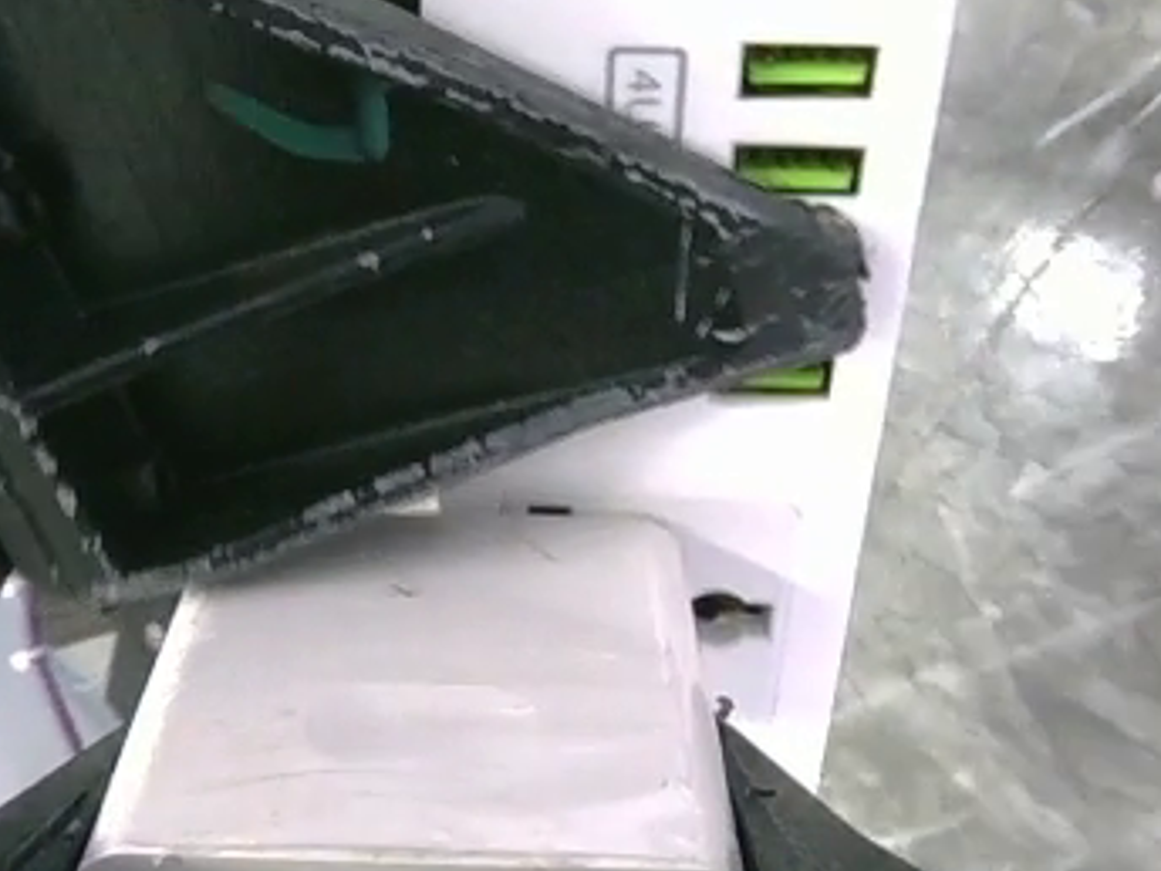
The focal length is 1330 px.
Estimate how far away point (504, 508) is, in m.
0.154
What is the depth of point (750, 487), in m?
0.148
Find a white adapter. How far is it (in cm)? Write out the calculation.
Position in the image: (420, 845)
Endpoints: (108, 791), (725, 806)
Size in the image = sqrt((725 - 108)^2 + (806 - 791)^2) = 617 px
Actual size ≈ 5.2 cm
Depth = focal length * actual size / size in the image = 1330 * 5.2 / 617 = 11.2 cm
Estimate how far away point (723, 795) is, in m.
0.113
